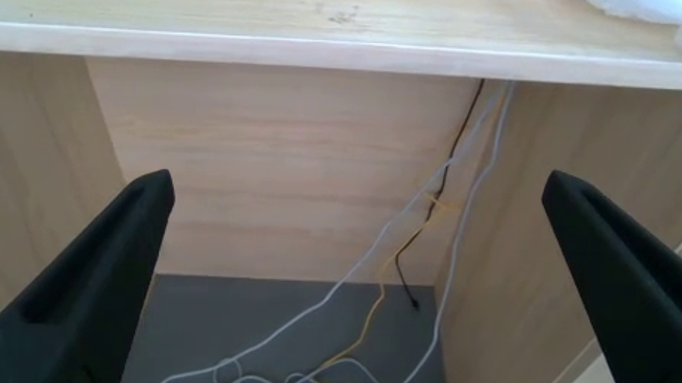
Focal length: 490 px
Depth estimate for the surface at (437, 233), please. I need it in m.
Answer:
roughly 1.197 m
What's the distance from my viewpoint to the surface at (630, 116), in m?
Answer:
roughly 0.580 m
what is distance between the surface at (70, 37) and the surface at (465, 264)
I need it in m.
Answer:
roughly 0.948 m
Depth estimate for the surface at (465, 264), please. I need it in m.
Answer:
roughly 1.090 m
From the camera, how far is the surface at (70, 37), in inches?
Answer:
roughly 11.2 in
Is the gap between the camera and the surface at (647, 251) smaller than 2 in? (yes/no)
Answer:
no
